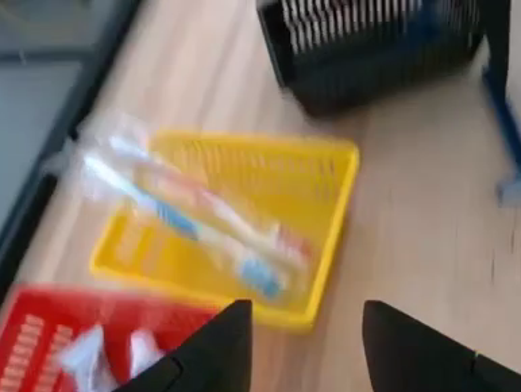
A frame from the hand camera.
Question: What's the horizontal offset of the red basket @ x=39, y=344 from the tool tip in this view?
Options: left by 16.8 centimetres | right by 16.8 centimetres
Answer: left by 16.8 centimetres

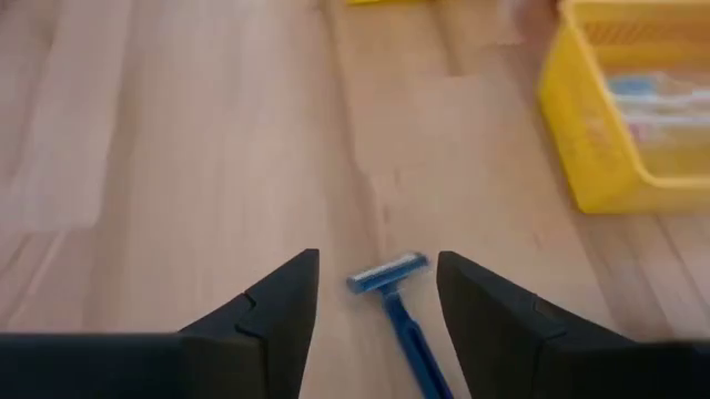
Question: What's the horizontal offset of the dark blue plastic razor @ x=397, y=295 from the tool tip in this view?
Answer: right by 1.1 centimetres

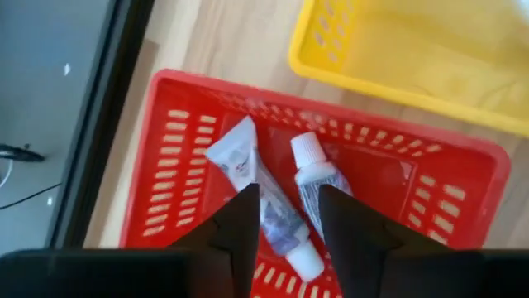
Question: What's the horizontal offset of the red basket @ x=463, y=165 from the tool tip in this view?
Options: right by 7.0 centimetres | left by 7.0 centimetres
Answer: right by 7.0 centimetres

